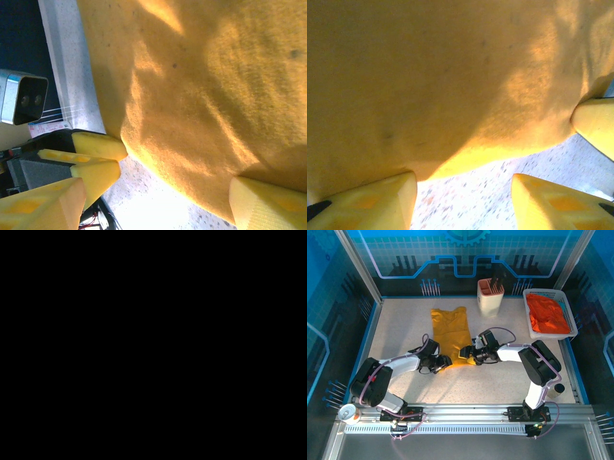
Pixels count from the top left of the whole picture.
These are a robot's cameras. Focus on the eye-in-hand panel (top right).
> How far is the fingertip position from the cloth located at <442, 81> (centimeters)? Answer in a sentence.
The cloth located at <442, 81> is located 5.1 cm from the end effector's fingertips.
